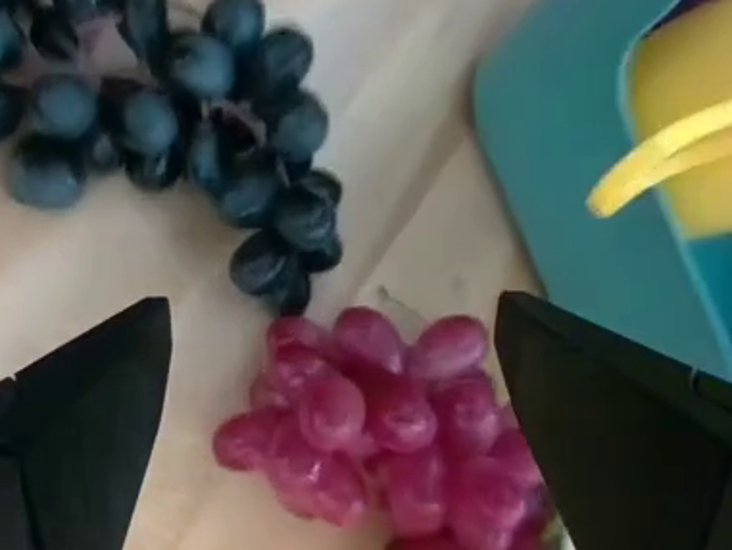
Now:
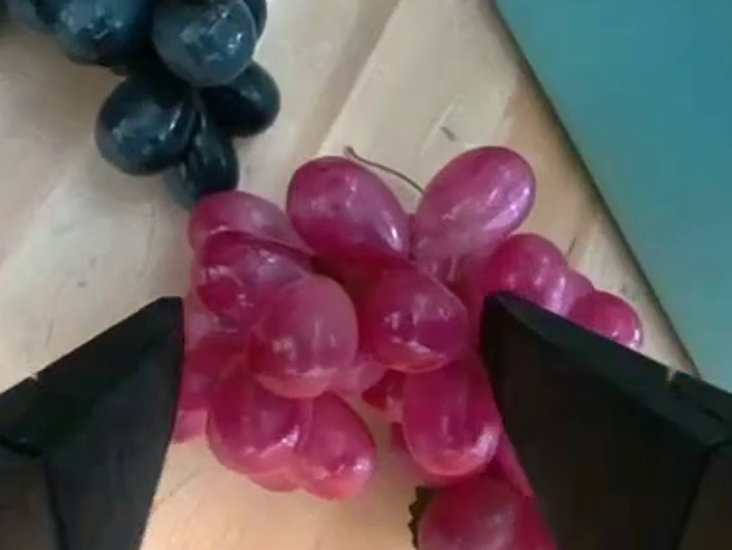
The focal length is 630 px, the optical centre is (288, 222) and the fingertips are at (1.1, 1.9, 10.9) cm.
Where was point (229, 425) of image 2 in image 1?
[278, 466]
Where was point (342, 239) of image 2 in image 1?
[363, 358]
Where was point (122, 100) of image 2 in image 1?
[250, 251]
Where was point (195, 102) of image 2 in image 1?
[292, 257]
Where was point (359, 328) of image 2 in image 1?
[366, 415]
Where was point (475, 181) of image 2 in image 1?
[448, 339]
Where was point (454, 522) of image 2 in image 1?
out of view
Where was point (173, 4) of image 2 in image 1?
[290, 200]
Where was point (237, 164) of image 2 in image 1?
[310, 294]
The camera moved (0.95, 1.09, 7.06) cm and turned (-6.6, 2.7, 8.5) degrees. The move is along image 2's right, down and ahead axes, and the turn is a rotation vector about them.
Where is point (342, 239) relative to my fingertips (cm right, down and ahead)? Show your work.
Match in image 1: (363, 358)
Lens distortion: small
Without the rotation = (363, 358) rotated by (6.6, -2.7, -8.5) degrees = (346, 273)
Disparity in y = 273 - 239 = 34 px
Pixels from centre = 273 - 222 = 51 px
Depth = (focal length * move down - pixels from centre * move ahead) / disparity = (630 * 1.09 - 51 * 7.06) / 34 = (686.7 - 360.06) / 34 = 326.64 / 34 = 9.6 cm
Right of the camera = (x - centre x) * depth / focal length = (342 - 288) * 9.6 / 630 = 0.8 cm
Down from the camera = (y - centre y) * depth / focal length = (239 - 222) * 9.6 / 630 = 0.3 cm
From the fingertips = (right, down, depth) - fingertips = (0.8, 0.3, 9.6) - (1.1, 1.9, 10.9) = (-0.3, -1.6, -1.3) cm
Between the fingers? no
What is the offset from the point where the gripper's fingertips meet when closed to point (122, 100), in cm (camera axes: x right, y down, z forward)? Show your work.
Match in image 1: (250, 251)
Lens distortion: small
Without the rotation = (250, 251) rotated by (6.6, -2.7, -8.5) degrees = (219, 186)
Disparity in x = 219 - 122 = 97 px
Pixels from centre = 219 - 288 = -69 px
Depth = (focal length * move right - pixels from centre * move ahead) / disparity = (630 * 0.95 - (-69) * 7.06) / 97 = (598.5 - (-487.14)) / 97 = 1085.64 / 97 = 11.2 cm
Right of the camera = (x - centre x) * depth / focal length = (122 - 288) * 11.2 / 630 = -3.0 cm
Down from the camera = (y - centre y) * depth / focal length = (100 - 222) * 11.2 / 630 = -2.2 cm
From the fingertips = (right, down, depth) - fingertips = (-3.0, -2.2, 11.2) - (1.1, 1.9, 10.9) = (-4.1, -4.1, 0.3) cm
Between the fingers? no
